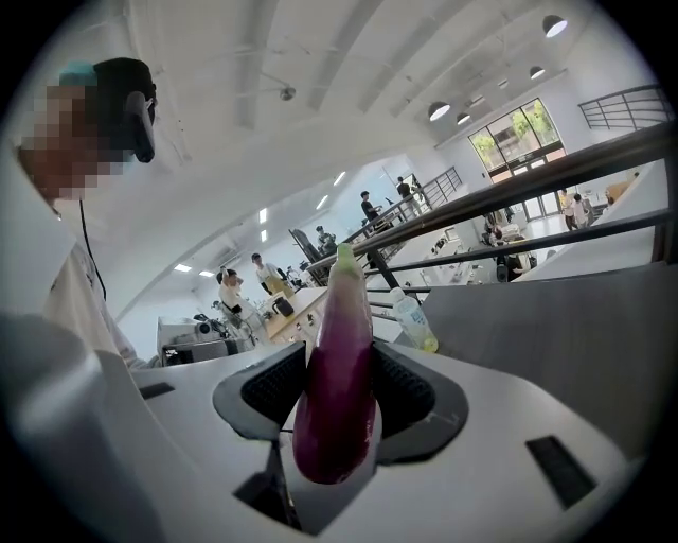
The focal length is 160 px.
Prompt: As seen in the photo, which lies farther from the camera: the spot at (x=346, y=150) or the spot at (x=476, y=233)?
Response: spot at (x=476, y=233)

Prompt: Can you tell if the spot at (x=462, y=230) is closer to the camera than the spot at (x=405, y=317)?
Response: No

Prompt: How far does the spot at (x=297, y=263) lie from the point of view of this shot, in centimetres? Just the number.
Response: 743

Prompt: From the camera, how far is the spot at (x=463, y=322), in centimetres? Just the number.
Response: 39

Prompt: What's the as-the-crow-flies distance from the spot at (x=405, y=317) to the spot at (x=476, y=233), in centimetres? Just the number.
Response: 790

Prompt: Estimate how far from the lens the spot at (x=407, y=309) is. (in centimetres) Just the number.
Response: 34

